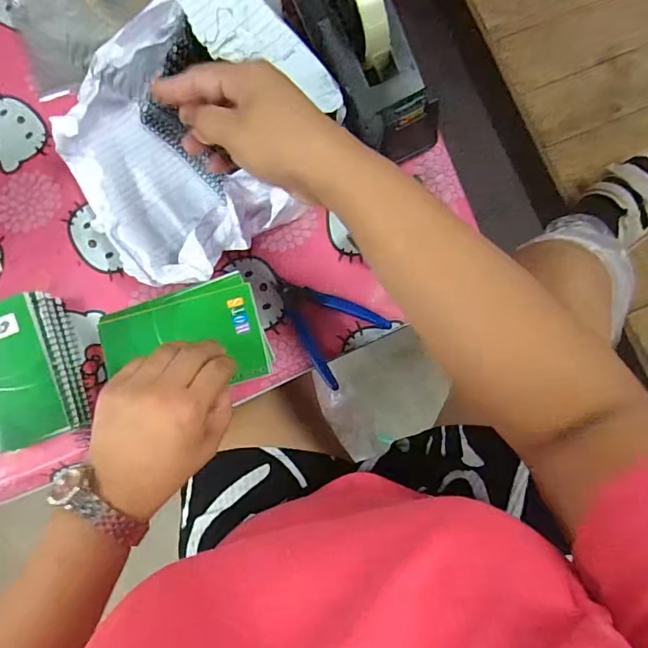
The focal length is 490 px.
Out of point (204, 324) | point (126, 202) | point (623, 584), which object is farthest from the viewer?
point (126, 202)

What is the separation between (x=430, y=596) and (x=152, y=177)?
452 mm

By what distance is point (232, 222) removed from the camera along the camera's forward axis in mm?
433

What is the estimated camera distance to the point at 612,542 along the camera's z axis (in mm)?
226

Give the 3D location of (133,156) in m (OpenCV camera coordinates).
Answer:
(-0.194, -0.170, 0.494)

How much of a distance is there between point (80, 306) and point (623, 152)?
0.872 m

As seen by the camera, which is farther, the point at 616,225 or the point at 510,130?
the point at 510,130

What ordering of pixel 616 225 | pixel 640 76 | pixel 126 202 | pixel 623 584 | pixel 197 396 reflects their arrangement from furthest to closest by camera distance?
pixel 640 76 → pixel 616 225 → pixel 126 202 → pixel 197 396 → pixel 623 584

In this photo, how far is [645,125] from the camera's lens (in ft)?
2.719

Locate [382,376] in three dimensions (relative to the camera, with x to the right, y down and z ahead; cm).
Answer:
(13.7, 12.3, 114.4)

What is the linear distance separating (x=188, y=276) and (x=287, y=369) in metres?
0.130

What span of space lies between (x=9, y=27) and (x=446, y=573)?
64.6 centimetres

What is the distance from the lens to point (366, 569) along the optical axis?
0.702ft

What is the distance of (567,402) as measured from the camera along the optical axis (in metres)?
0.275

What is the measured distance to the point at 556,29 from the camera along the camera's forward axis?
2.800 feet

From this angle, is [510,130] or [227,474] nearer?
[227,474]

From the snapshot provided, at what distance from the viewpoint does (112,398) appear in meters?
0.329

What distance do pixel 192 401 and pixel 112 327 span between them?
0.435ft

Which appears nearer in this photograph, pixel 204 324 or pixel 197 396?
pixel 197 396

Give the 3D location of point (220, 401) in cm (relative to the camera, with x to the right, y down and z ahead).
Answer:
(-8.1, 6.1, 38.1)

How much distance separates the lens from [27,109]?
51.5cm

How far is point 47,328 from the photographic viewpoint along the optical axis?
1.497 feet

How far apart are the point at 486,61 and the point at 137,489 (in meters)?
0.960
